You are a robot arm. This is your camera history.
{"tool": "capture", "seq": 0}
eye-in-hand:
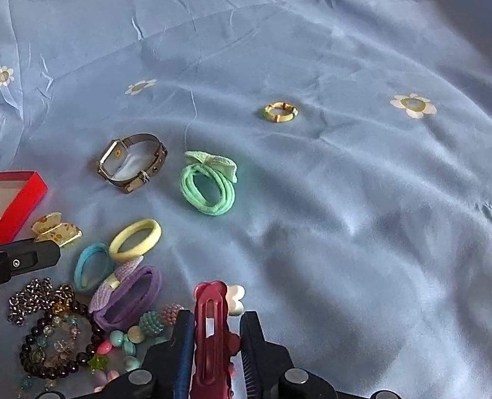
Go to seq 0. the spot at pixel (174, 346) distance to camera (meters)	0.09
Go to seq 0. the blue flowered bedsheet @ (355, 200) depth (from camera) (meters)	0.17
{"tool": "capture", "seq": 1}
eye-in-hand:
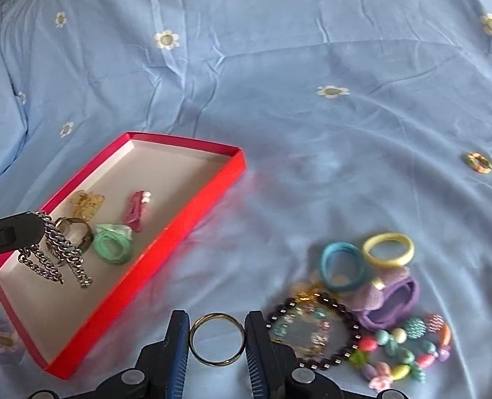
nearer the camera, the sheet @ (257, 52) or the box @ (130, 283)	box
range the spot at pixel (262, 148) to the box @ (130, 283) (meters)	0.21
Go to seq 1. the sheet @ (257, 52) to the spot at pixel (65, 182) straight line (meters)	0.40
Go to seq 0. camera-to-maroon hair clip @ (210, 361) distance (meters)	0.10
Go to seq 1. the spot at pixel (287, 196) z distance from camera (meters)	0.28
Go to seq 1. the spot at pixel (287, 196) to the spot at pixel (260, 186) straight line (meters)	0.03
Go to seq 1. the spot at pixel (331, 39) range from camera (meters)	0.44
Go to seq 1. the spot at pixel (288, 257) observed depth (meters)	0.23
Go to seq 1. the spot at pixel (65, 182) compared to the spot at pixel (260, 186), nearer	spot at pixel (260, 186)
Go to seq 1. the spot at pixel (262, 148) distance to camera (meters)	0.34
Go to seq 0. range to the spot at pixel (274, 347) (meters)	0.09
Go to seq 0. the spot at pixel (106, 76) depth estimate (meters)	0.42
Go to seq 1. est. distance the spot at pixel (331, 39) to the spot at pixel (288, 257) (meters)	0.39
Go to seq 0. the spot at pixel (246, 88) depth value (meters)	0.31
